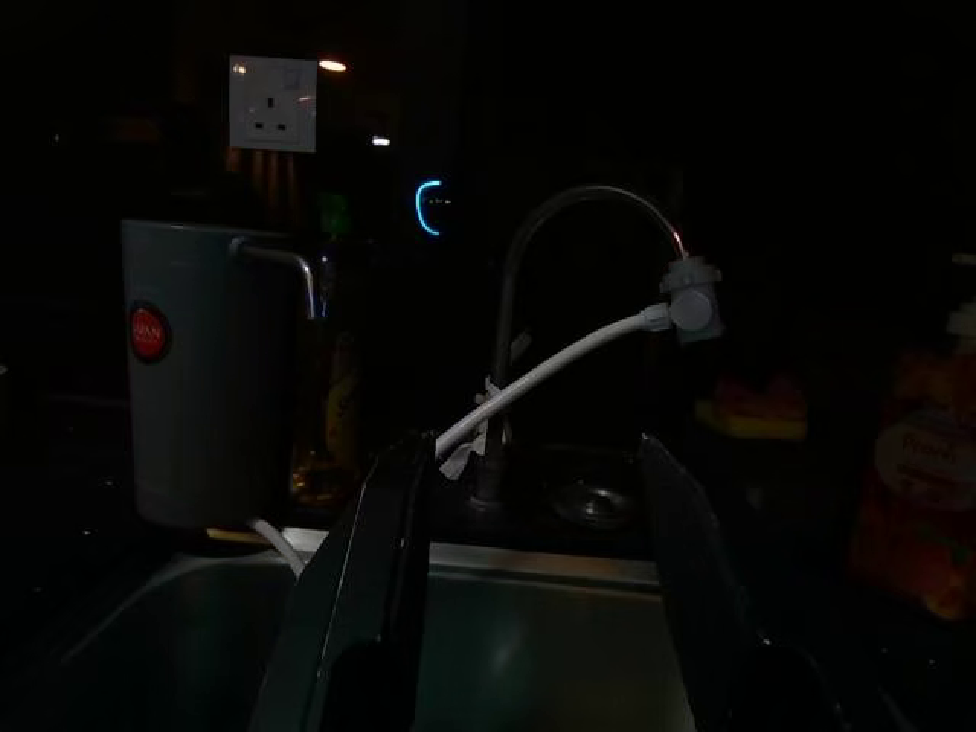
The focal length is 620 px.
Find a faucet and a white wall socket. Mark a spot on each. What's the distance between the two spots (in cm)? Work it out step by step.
Faucet: pixel (485, 494), depth ≈ 56.5 cm
White wall socket: pixel (272, 90), depth ≈ 56.7 cm
Gap in the image plane ≈ 41.8 cm
Depth gap = 56.7 − 56.5 = 0.2 cm
Distance = √(gap in the image plane² + depth gap²) = √(41.8² + 0.2²) = 41.8 cm
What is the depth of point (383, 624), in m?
0.07
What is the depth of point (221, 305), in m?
0.46
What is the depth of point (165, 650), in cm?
45.4
